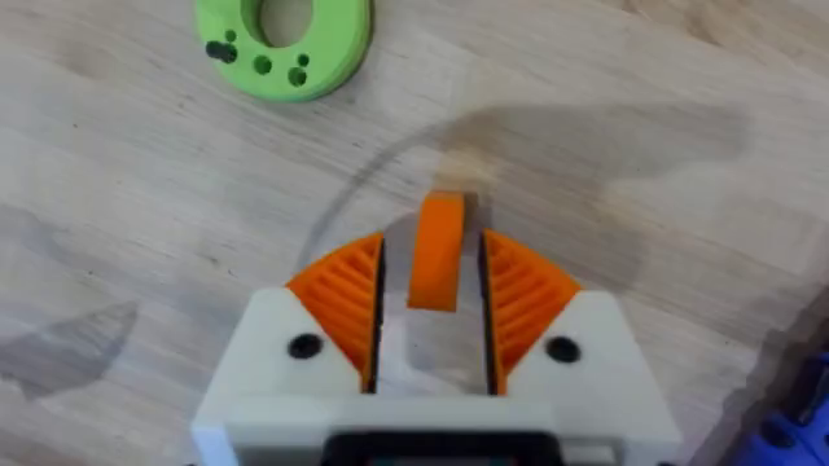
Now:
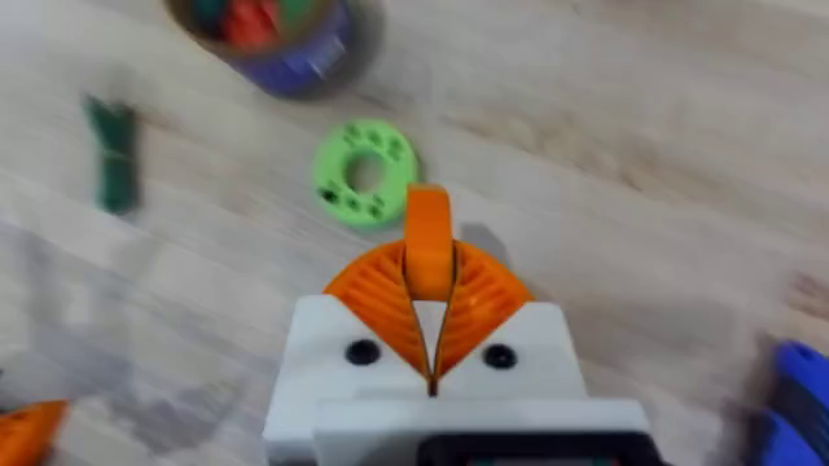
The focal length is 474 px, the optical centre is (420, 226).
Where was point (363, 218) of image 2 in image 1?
[280, 87]
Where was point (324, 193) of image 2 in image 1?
[219, 49]
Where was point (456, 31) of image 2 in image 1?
out of view
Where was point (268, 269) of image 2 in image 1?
[152, 165]
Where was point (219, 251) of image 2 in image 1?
[74, 138]
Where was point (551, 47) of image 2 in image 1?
out of view
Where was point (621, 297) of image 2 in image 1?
[660, 203]
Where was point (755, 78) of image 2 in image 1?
out of view
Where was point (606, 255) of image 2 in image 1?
[648, 143]
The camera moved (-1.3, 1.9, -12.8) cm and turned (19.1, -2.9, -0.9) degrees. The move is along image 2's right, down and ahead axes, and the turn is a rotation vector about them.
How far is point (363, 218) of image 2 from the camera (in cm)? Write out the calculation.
In image 1: (280, 87)
Lens distortion: small
Without the rotation = (280, 87) rotated by (-19.1, 2.9, 0.9) degrees = (312, 248)
Parallax in x = 312 - 363 = -51 px
Pixels from centre = 312 - 420 = -108 px
Depth = (focal length * move right - pixels from centre * move ahead) / parallax = (474 * (-1.3) - (-108) * (-12.8)) / (-51) = (-616.2 - 1382.4) / (-51) = -1998.6 / (-51) = 39.2 cm
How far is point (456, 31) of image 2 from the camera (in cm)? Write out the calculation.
In image 1: out of view, so can't triangulate
Estimated depth ≈ 42.2 cm
